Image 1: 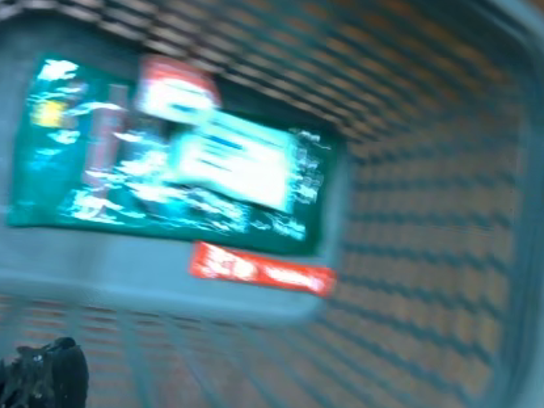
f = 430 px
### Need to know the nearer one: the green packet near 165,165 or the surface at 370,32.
surface at 370,32

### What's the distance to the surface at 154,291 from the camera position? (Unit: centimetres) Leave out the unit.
40.1

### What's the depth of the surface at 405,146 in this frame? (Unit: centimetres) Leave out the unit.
42.0

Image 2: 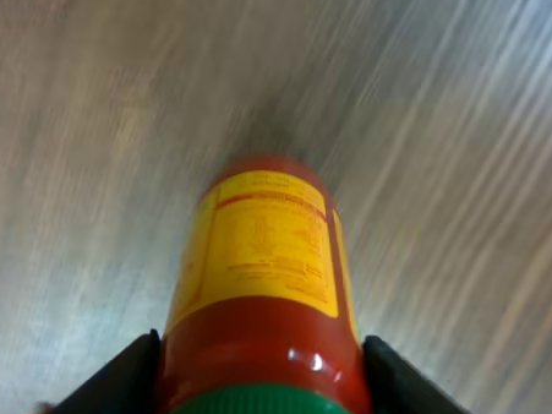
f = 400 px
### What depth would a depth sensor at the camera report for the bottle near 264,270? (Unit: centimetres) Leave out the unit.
8.6

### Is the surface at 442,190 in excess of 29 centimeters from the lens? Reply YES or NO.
NO

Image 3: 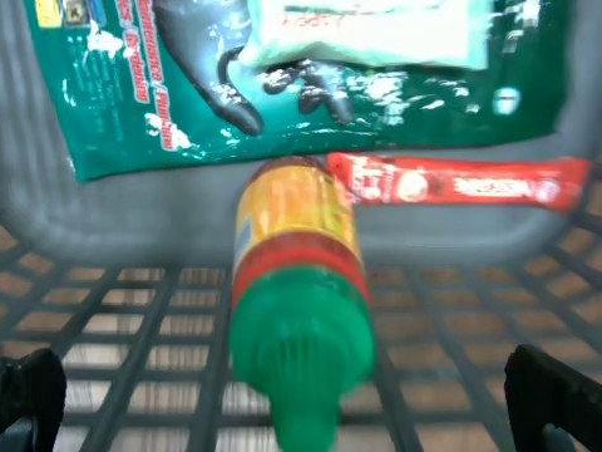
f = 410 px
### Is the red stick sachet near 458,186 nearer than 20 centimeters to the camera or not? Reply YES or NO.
NO

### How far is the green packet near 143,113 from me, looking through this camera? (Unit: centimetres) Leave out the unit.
21.8

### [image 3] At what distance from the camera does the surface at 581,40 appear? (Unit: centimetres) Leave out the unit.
22.4

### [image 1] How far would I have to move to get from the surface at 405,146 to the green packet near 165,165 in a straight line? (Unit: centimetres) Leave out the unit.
23.2

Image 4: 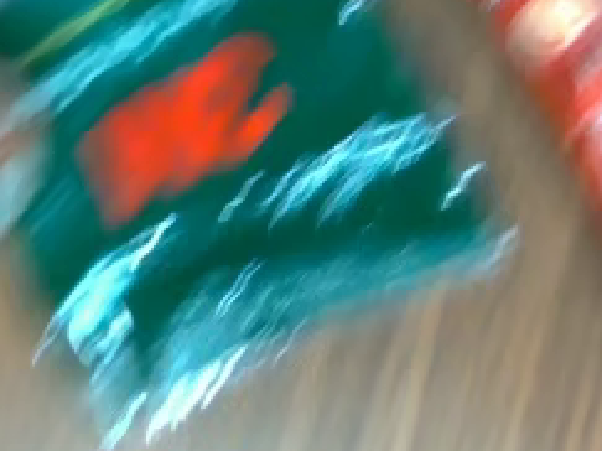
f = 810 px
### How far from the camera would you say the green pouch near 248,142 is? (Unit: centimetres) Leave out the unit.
24.4

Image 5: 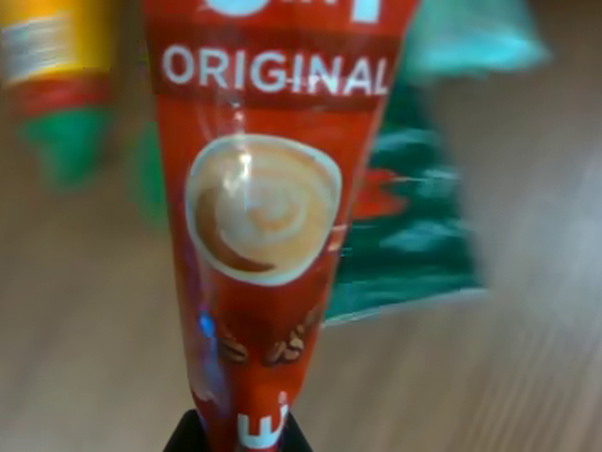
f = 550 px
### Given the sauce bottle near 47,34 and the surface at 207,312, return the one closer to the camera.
surface at 207,312

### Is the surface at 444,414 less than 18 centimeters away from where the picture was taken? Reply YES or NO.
NO

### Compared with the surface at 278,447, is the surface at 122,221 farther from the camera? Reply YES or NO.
YES

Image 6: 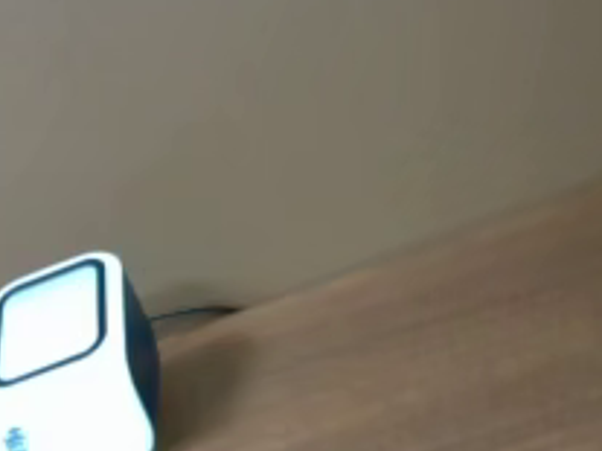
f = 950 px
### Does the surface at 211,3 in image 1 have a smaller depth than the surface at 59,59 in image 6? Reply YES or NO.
YES

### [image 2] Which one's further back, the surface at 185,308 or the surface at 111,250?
surface at 111,250

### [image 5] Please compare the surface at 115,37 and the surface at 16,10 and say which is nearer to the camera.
surface at 16,10

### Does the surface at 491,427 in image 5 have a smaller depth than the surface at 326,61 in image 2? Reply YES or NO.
NO

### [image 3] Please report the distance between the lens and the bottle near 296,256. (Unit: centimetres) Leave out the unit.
12.2

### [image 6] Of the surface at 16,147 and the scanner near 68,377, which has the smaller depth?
scanner near 68,377

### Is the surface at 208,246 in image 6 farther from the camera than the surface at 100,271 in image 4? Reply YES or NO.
YES

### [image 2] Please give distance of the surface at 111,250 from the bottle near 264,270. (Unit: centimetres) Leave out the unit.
15.2

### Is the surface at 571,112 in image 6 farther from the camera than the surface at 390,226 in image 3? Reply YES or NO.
YES

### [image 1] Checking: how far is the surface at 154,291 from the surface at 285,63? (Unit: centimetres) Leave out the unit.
23.5

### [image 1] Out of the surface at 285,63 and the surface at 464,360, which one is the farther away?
surface at 285,63

